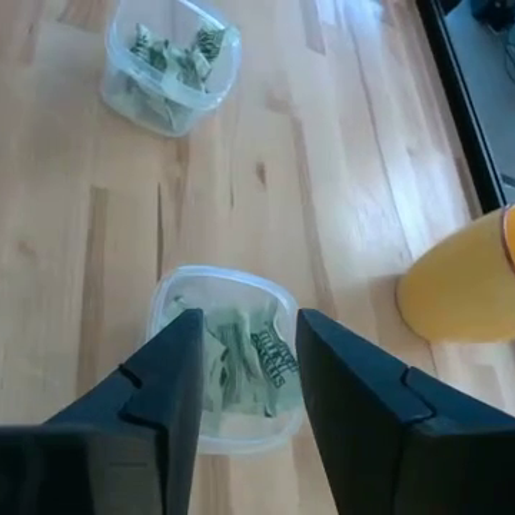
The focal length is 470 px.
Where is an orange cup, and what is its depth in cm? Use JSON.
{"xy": [494, 286], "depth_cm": 29.2}
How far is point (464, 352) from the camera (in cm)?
38.6
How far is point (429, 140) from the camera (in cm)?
49.4
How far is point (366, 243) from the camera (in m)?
0.384
